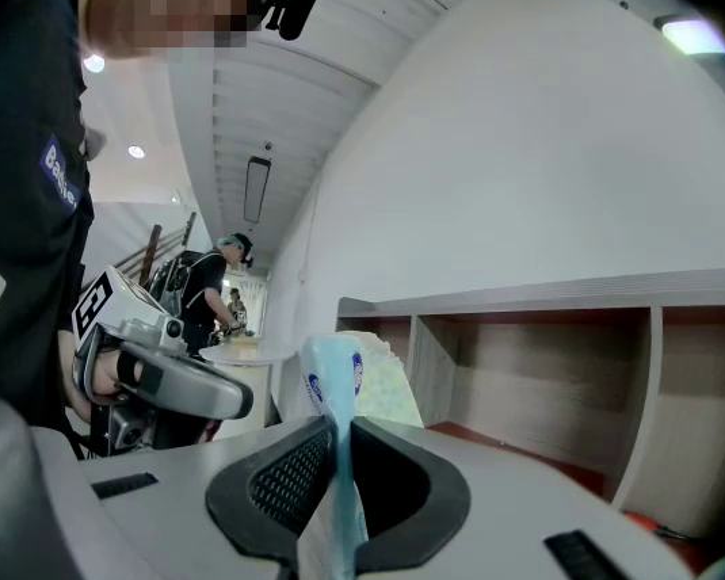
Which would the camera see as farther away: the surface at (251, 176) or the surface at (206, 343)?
the surface at (251, 176)
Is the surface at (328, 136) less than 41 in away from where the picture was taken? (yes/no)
no
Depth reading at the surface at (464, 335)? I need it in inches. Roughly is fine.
15 in
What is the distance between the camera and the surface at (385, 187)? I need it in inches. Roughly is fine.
31 in
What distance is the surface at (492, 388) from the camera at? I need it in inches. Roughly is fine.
12 in
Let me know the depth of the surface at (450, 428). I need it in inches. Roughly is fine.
12 in
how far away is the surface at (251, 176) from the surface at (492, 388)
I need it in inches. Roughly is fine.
83 in
